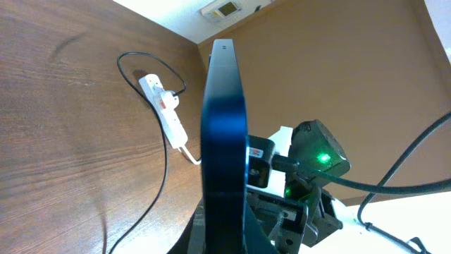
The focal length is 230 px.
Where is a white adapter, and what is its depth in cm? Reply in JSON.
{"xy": [165, 101], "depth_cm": 56.8}
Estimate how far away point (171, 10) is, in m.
0.73
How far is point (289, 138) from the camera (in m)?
0.21
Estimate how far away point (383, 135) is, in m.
0.78
